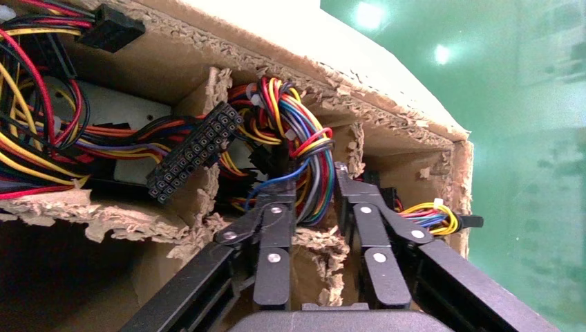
What's the 3D distance point (262, 108) to point (26, 16)? [inches] Round it.

Just about 4 inches.

Is point (385, 288) less than 4 inches away from where the picture was taken?

Yes

depth check: point (222, 268) beyond point (381, 65)?

No

Report the depth value at point (262, 108). [inches] Round it.

Looks like 6 inches.

How far is point (385, 288) from point (222, 268)? [inches] Round it.

Around 2 inches.

Where along the depth axis is point (60, 53), counting from the camera? [inches] Round it.

I'd say 5 inches.

How long would a straight line from point (60, 53) to point (381, 65) be? [inches] Round it.

Estimated: 8 inches.

What distance separates point (168, 184) from the camera? [inches] Round it.

Close to 5 inches.

